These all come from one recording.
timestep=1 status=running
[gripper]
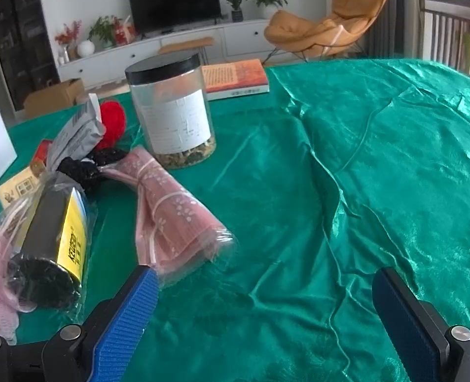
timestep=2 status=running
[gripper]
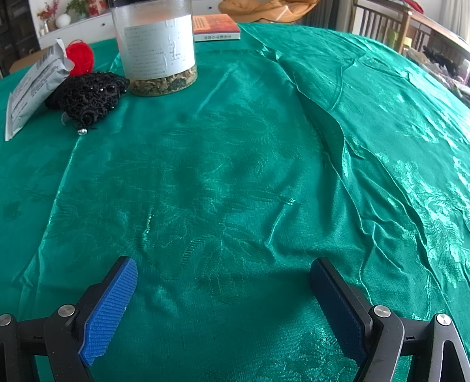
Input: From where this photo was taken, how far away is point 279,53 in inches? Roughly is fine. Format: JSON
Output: {"value_in": 13}
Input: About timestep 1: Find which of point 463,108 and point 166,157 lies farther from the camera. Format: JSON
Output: {"value": "point 463,108"}
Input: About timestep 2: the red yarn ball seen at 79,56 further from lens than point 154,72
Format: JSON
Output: {"value": true}
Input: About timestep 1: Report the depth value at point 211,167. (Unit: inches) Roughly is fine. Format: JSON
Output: {"value_in": 13}
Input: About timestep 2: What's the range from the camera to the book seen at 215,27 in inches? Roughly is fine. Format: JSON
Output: {"value_in": 14}
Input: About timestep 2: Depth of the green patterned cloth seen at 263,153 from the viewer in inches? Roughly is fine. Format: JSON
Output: {"value_in": 7}
